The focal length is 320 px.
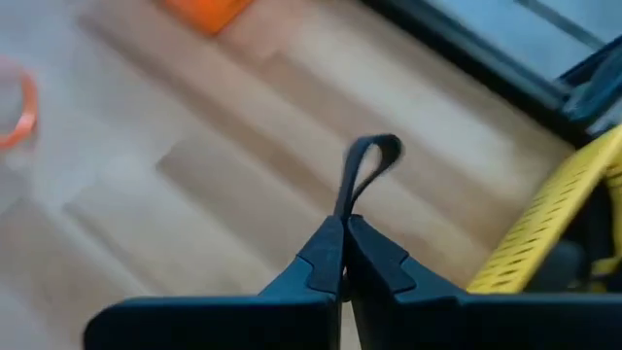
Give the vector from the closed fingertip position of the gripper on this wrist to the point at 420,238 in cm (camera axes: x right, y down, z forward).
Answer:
(5.1, 2.0, 8.0)

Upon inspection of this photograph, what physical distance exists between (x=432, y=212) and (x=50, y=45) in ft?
0.877

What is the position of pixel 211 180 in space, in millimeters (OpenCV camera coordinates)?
(-63, 3, 188)

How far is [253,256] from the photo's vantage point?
0.584 ft

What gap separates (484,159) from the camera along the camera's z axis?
20.7 centimetres

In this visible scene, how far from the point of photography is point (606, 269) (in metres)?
0.176

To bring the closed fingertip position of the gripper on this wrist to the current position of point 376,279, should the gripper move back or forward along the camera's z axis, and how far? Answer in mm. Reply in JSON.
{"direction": "back", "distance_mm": 41}

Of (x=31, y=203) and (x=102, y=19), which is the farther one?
(x=102, y=19)

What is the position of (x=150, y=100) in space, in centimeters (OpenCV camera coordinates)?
(-10.6, -4.7, 19.8)

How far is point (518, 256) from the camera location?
0.150 metres

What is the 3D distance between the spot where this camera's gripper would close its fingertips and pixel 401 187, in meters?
0.098

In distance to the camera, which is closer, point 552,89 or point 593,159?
point 593,159

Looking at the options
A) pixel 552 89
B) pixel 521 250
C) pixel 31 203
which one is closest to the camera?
pixel 521 250

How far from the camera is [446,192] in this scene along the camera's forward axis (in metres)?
0.198

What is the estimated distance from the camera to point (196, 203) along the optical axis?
0.183 metres

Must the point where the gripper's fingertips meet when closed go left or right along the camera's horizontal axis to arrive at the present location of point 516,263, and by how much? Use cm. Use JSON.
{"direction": "right", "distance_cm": 8.2}

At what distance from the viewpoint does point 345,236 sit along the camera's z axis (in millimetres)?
87

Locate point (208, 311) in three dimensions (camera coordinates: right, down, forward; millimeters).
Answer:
(-12, 15, 34)

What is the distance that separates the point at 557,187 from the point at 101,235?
0.258m

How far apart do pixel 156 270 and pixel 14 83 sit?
15.0 cm

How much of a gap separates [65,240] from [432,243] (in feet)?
0.684

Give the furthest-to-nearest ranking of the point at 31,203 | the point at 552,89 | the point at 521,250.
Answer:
the point at 552,89 → the point at 31,203 → the point at 521,250

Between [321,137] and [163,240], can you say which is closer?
[163,240]

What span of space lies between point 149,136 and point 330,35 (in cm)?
13.9

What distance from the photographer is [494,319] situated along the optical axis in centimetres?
3.4

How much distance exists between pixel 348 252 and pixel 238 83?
15.8 centimetres

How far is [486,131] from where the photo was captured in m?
0.213
